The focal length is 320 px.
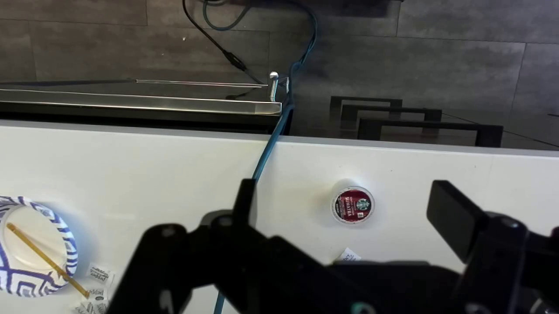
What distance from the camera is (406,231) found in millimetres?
418

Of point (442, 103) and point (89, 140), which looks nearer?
point (89, 140)

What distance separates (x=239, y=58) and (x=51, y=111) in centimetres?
92.0

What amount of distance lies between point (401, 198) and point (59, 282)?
1.528ft

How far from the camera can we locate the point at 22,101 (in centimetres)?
46.6

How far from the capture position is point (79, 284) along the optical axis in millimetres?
422

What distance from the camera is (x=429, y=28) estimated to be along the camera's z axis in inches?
48.30

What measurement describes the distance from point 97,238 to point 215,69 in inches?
39.10

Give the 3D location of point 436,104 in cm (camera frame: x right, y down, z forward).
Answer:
(62.4, -21.7, 129.4)

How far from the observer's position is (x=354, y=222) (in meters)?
0.37

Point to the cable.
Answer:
(267,153)

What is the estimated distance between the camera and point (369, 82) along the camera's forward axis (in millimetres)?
1287

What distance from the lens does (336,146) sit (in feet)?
1.29

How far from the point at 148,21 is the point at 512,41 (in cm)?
141.7

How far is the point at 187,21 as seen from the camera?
1.28 meters

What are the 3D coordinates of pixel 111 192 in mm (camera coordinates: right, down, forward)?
(-228, 45, 428)

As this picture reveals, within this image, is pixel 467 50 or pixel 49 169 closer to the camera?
pixel 49 169

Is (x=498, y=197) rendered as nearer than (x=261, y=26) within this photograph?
Yes
